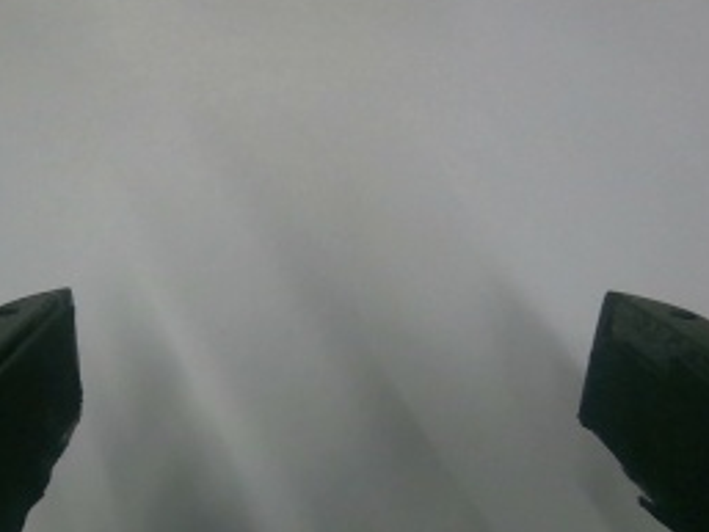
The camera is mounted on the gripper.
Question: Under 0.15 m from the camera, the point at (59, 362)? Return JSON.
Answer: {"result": true}

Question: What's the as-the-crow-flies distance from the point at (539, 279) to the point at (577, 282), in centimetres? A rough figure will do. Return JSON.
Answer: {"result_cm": 1}

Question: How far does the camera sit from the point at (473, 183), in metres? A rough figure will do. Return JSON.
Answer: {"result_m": 0.17}

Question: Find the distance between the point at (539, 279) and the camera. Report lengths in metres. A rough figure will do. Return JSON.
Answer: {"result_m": 0.16}

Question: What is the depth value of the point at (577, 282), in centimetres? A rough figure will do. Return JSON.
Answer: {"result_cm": 16}

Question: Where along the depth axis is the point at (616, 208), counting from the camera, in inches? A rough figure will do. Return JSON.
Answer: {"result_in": 7}

